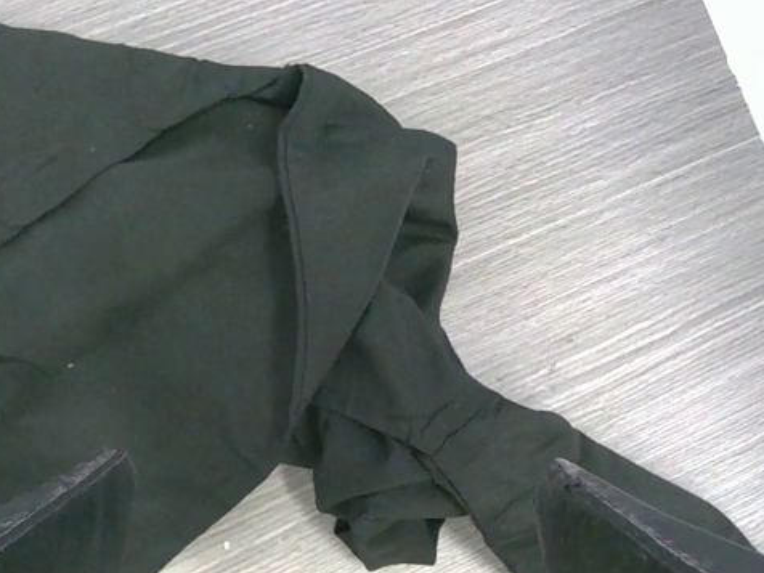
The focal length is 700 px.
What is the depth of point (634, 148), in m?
0.396
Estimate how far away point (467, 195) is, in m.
0.380
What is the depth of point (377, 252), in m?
0.287
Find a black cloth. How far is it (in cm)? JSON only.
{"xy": [53, 247], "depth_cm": 30.4}
